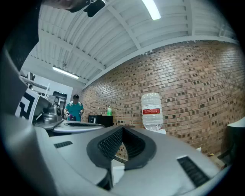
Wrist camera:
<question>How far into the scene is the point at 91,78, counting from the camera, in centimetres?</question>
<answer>About 262.4cm</answer>
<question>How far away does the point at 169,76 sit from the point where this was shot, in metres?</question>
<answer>About 0.756m</answer>
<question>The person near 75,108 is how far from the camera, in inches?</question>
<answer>About 60.0in</answer>
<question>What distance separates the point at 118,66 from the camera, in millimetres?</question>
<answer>About 1532mm</answer>
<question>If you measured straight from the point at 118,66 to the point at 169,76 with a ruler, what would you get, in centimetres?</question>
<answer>About 127.5cm</answer>
